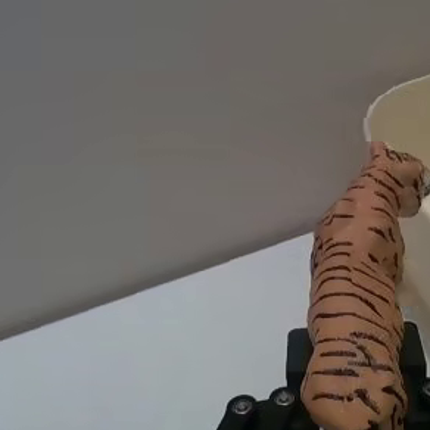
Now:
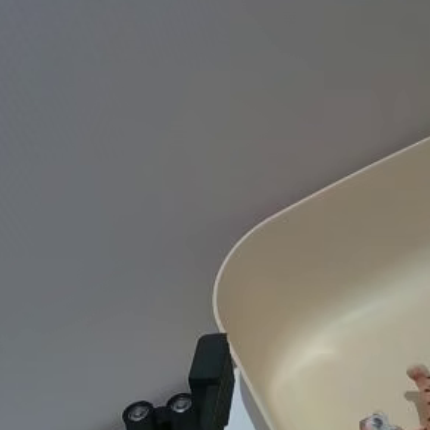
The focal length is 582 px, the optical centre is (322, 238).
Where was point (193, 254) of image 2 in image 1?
[344, 104]
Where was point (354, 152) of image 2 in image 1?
out of view
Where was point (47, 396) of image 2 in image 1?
[210, 204]
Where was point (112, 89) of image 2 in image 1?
out of view
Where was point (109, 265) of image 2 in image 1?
[283, 95]
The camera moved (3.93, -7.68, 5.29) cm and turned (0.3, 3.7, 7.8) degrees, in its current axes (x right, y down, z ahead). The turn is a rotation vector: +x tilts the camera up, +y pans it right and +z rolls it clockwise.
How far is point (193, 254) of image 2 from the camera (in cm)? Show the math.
Match in image 1: (344, 104)
Lens distortion: small
Without the rotation = (344, 104) rotated by (-0.3, -3.7, -7.8) degrees = (288, 108)
Disparity in y = 108 − 254 = -146 px
Pixels from centre = 108 − 238 = -130 px
Depth = (focal length × move down − pixels from centre × move ahead) ÷ disparity = (582 × (-7.68) − (-130) × 5.29) ÷ (-146) = (-4469.76 − (-687.7)) ÷ (-146) = -3782.06 ÷ (-146) = 25.9 cm
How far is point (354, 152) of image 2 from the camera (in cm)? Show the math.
Match in image 1: out of view, so can't triangulate
Depth by eye ≈ 27.9 cm
